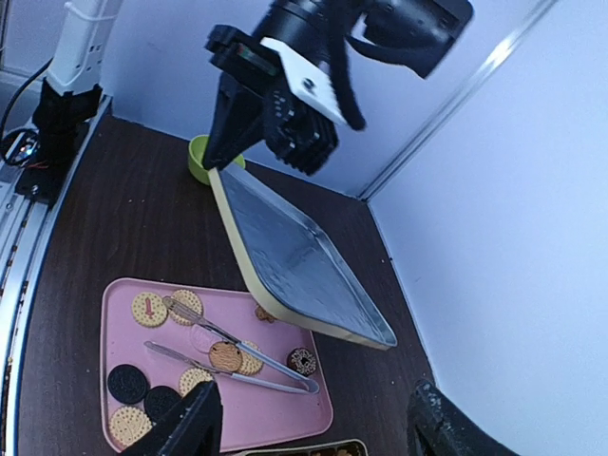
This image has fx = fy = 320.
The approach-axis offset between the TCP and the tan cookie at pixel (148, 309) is 0.226m.
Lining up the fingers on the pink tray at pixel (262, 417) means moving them 0.061m to the left and 0.282m down.
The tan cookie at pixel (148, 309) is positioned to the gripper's left.
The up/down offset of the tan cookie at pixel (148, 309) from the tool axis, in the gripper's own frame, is 0.153m down.
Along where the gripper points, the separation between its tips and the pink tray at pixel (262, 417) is 0.169m.
